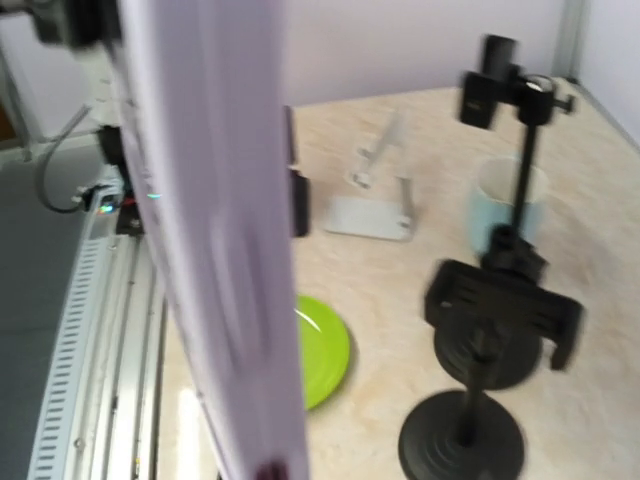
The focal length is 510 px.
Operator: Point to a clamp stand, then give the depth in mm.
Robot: (500,310), 231mm
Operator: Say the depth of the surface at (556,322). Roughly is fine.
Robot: 217mm
